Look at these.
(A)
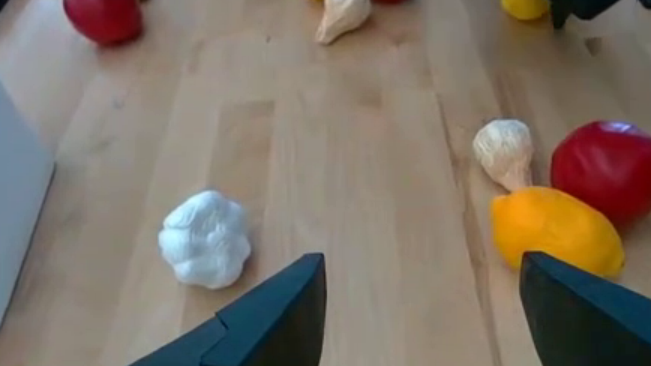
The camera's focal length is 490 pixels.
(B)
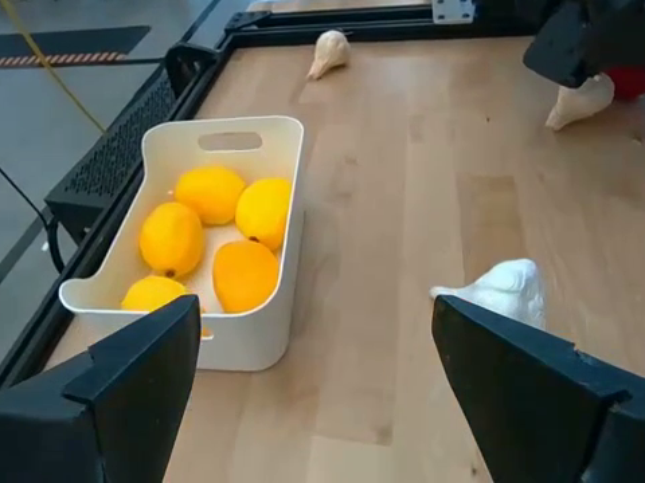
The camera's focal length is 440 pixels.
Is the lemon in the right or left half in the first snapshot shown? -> right
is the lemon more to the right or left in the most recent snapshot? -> left
